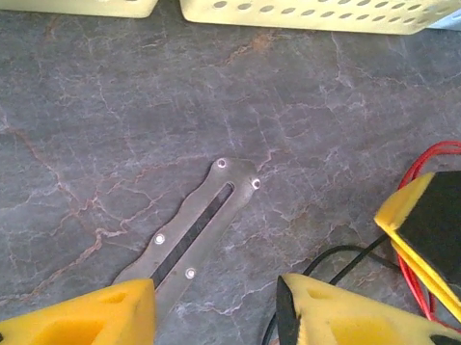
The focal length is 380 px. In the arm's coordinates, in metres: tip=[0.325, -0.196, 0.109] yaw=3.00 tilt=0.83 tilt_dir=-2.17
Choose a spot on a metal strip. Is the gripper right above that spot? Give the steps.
Metal strip: at (197, 231)
Spot straight below the gripper: (130, 279)
Gap right in the image ~ 0.033 m
Gap up in the image ~ 0.023 m
Image right, in the arm's axes = (cos(yaw), sin(yaw)) = (cos(3.00), sin(3.00)) = (-0.990, 0.141)
Image up, in the arm's axes = (-sin(yaw), cos(yaw)) = (-0.141, -0.990)
Move = gap right * image right + gap up * image up = 0.033 * (-0.990, 0.141) + 0.023 * (-0.141, -0.990) = (-0.036, -0.018) m
Goal = tip + move = (0.325, -0.196) + (-0.036, -0.018) = (0.289, -0.214) m
Length of the move = sqrt((-0.036)**2 + (-0.018)**2) = 0.040 m
Lined up (within 0.02 m)? 0.040 >= 0.02, so no
